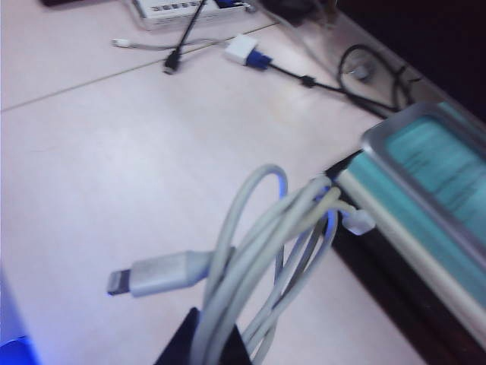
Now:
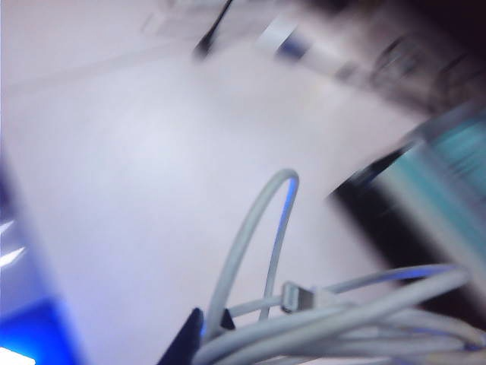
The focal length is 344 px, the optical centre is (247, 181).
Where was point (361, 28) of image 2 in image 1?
[320, 40]
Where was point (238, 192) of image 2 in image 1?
[206, 199]
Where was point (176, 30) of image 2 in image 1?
[144, 47]
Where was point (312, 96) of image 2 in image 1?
[276, 106]
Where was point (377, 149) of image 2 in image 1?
[337, 153]
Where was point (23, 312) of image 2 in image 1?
out of view
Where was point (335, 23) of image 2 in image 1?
[297, 36]
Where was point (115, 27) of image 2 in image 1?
[85, 46]
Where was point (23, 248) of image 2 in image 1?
out of view
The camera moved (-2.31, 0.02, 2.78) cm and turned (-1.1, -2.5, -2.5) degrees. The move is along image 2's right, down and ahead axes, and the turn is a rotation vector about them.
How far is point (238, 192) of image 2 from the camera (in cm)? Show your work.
Same point in image 1: (206, 199)
Lens distortion: small
Corrected for the turn = (206, 199) rotated by (1.1, 2.5, 2.5) degrees = (221, 191)
Disparity in x = 221 - 238 = -17 px
Pixels from centre = 221 - 247 = -26 px
Depth = (focal length * move right - pixels from centre * move ahead) / disparity = (344 * (-2.31) - (-26) * 2.78) / (-17) = (-794.64 - (-72.28)) / (-17) = -722.36 / (-17) = 42.5 cm
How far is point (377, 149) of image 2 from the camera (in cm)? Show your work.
Same point in image 1: (337, 153)
Lens distortion: small
Corrected for the turn = (337, 153) rotated by (1.1, 2.5, 2.5) degrees = (355, 150)
Disparity in x = 355 - 377 = -22 px
Pixels from centre = 355 - 247 = 108 px
Depth = (focal length * move right - pixels from centre * move ahead) / disparity = (344 * (-2.31) - 108 * 2.78) / (-22) = (-794.64 - 300.24) / (-22) = -1094.88 / (-22) = 49.8 cm
